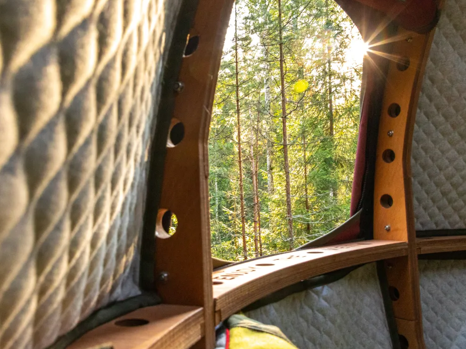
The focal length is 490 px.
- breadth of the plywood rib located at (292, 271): 4 inches.
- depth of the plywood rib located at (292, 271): 63 inches.
